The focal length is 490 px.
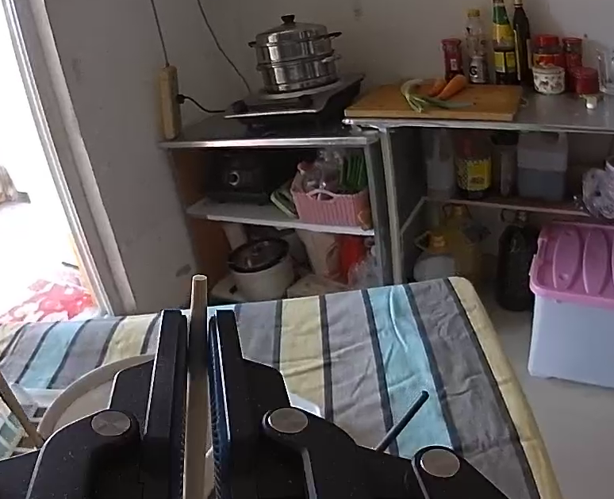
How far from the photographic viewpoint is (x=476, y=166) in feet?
4.628

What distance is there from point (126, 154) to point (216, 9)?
0.679 metres

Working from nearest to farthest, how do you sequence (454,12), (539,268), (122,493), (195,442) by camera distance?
(122,493), (195,442), (539,268), (454,12)

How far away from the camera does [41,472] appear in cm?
6.0

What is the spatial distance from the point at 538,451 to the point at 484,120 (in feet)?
2.795

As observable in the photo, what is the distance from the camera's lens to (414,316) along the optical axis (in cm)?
53.2

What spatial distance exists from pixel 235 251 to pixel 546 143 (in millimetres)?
1127

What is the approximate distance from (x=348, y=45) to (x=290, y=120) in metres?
0.465

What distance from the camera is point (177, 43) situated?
58.73 inches

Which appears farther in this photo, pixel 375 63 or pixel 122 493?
pixel 375 63

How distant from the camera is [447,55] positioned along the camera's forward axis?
1388 mm

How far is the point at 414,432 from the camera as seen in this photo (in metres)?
0.391

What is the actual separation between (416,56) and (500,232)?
62.6 cm

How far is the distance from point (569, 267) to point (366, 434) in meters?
1.014

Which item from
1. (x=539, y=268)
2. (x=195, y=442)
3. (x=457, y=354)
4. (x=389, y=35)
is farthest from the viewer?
(x=389, y=35)

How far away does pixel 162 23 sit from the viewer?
142.8 cm

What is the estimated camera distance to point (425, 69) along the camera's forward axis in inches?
58.29

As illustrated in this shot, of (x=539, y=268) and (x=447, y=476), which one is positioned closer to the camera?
(x=447, y=476)

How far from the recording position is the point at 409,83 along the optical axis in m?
1.345

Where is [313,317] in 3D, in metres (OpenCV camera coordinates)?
(0.009, 0.077, 0.554)

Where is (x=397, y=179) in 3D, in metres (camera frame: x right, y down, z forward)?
(0.246, -0.181, 1.294)

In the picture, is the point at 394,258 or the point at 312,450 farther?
the point at 394,258

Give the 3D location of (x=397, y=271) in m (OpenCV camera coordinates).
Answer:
(0.268, 0.067, 1.421)
